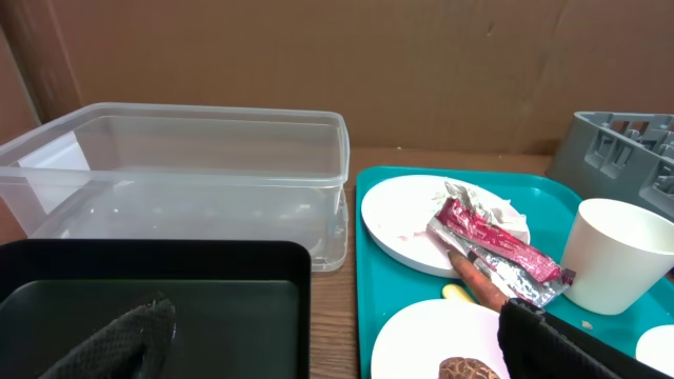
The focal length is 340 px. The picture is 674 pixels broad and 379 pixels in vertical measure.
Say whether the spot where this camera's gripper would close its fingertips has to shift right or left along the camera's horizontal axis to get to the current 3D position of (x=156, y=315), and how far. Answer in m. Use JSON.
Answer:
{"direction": "left", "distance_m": 0.046}

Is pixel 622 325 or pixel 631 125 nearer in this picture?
pixel 622 325

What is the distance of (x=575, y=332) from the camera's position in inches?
2.81

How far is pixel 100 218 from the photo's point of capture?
1.038 feet

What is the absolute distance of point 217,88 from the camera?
577 mm

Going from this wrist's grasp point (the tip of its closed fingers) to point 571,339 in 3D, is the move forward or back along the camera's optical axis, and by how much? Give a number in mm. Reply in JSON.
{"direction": "back", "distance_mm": 26}

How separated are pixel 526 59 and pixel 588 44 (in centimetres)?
9.4

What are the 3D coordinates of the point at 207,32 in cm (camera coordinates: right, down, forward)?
(-20.3, -24.8, 53.1)

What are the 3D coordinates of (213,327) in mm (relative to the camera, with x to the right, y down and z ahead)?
(-98, 108, 268)

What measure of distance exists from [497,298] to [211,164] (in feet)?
1.243

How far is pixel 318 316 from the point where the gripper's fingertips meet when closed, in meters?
0.208

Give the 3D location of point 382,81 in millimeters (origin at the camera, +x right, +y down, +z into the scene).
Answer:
(74, -180, 564)

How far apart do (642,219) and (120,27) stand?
28.16 inches

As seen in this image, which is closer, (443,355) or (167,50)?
(443,355)

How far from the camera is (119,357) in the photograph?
7.3 cm

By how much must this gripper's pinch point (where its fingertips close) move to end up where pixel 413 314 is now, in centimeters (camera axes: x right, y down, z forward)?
(5.3, 5.2, 14.0)

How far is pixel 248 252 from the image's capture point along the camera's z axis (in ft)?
0.989

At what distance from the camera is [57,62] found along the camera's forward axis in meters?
0.567

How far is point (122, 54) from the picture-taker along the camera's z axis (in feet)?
1.823

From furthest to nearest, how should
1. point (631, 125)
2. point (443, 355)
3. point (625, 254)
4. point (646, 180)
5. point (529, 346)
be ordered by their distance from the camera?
1. point (631, 125)
2. point (646, 180)
3. point (625, 254)
4. point (443, 355)
5. point (529, 346)

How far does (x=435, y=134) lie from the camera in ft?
2.002

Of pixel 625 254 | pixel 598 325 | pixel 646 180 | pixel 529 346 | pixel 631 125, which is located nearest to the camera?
pixel 529 346

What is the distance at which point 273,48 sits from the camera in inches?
21.30

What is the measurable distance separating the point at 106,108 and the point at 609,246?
539mm

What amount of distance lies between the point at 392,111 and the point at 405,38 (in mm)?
117

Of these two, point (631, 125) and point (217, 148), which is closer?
point (217, 148)

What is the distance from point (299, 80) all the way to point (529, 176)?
38.7 centimetres
